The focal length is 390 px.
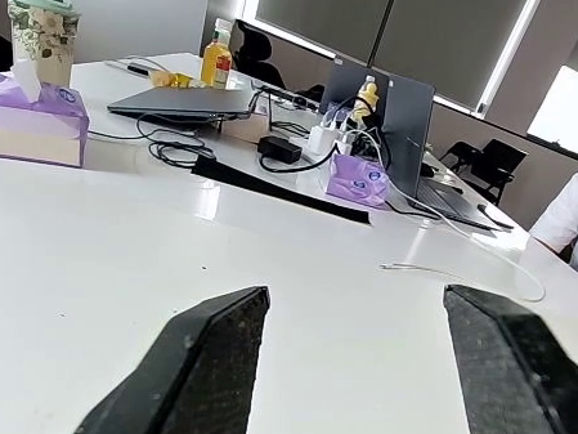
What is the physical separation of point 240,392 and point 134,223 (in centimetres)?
37.8

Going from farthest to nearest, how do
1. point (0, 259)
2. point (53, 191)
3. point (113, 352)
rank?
point (53, 191) > point (0, 259) > point (113, 352)

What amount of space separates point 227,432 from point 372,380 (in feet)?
0.841

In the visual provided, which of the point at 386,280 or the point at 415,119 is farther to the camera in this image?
the point at 415,119

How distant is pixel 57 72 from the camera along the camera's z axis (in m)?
0.690

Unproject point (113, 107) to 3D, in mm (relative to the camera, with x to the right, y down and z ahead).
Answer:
(-293, -181, 758)

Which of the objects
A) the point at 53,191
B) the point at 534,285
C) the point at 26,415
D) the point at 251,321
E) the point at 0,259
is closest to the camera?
the point at 251,321

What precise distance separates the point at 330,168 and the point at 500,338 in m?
0.693

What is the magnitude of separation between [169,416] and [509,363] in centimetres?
5.4

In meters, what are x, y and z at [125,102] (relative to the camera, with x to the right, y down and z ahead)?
(-0.291, -0.202, 0.803)

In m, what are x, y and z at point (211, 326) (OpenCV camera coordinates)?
(-0.014, 0.020, 0.072)

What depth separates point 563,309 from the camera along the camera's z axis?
0.571 metres

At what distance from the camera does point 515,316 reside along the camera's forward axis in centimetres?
6.6

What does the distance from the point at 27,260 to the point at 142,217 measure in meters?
0.129

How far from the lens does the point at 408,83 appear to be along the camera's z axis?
894 millimetres

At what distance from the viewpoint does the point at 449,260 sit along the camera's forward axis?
0.607m

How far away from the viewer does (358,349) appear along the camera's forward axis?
332mm

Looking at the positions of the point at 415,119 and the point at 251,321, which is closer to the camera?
the point at 251,321

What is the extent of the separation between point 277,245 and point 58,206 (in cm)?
21.7

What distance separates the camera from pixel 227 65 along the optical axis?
115.0cm

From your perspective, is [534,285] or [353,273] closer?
[353,273]

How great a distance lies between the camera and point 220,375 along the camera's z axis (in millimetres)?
72

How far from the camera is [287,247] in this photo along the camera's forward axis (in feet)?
1.572
